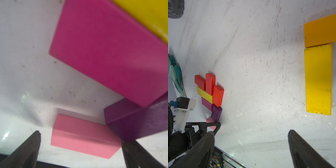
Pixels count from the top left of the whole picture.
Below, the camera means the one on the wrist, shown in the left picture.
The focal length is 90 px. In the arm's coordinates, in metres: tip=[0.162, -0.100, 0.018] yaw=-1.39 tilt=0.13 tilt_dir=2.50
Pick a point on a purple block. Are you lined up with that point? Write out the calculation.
Purple block: pixel (167, 116)
Where the gripper would land: (81, 136)
Gap right in the image ≈ 0.053 m
Gap up in the image ≈ 0.047 m
Image right, in the arm's axes = (cos(yaw), sin(yaw)) = (cos(-1.39), sin(-1.39)) = (0.180, -0.984)
Image up, in the arm's axes = (-sin(yaw), cos(yaw)) = (0.984, 0.180)
Move = gap right × image right + gap up × image up = 0.053 × (0.180, -0.984) + 0.047 × (0.984, 0.180) = (0.056, -0.044) m
Goal = tip + move = (0.162, -0.100) + (0.056, -0.044) = (0.218, -0.144) m
Length of the move = √(0.056² + (-0.044)²) = 0.071 m
Lined up (within 0.02 m)? 0.071 ≥ 0.02, so no
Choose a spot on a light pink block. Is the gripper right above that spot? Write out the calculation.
Light pink block: pixel (84, 135)
Where the gripper would land: (81, 136)
Gap right in the image ≈ 0.004 m
Gap up in the image ≈ 0.018 m
Image right, in the arm's axes = (cos(yaw), sin(yaw)) = (cos(-1.39), sin(-1.39)) = (0.180, -0.984)
Image up, in the arm's axes = (-sin(yaw), cos(yaw)) = (0.984, 0.180)
Move = gap right × image right + gap up × image up = 0.004 × (0.180, -0.984) + 0.018 × (0.984, 0.180) = (0.018, -0.001) m
Goal = tip + move = (0.162, -0.100) + (0.018, -0.001) = (0.180, -0.101) m
Length of the move = √(0.018² + (-0.001)²) = 0.018 m
Lined up (within 0.02 m)? 0.018 < 0.02, so yes
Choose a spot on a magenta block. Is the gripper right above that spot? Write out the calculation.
Magenta block: pixel (116, 55)
Where the gripper would land: (81, 136)
Gap right in the image ≈ 0.017 m
Gap up in the image ≈ 0.081 m
Image right, in the arm's axes = (cos(yaw), sin(yaw)) = (cos(-1.39), sin(-1.39)) = (0.180, -0.984)
Image up, in the arm's axes = (-sin(yaw), cos(yaw)) = (0.984, 0.180)
Move = gap right × image right + gap up × image up = 0.017 × (0.180, -0.984) + 0.081 × (0.984, 0.180) = (0.083, -0.002) m
Goal = tip + move = (0.162, -0.100) + (0.083, -0.002) = (0.245, -0.102) m
Length of the move = √(0.083² + (-0.002)²) = 0.083 m
Lined up (within 0.02 m)? 0.083 ≥ 0.02, so no
